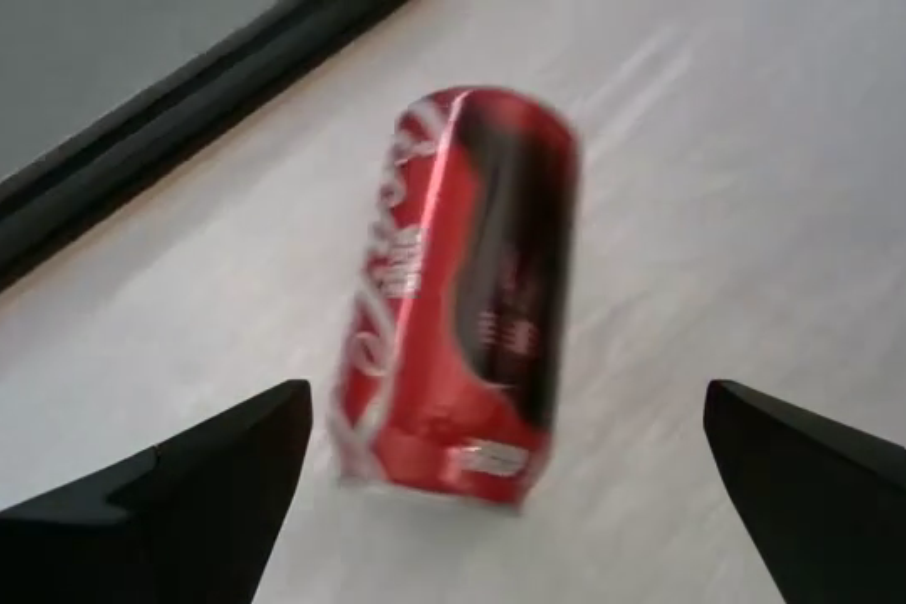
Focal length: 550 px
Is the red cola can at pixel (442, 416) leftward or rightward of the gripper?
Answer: left
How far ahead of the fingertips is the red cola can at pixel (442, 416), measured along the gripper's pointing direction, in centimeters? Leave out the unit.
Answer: 1.7
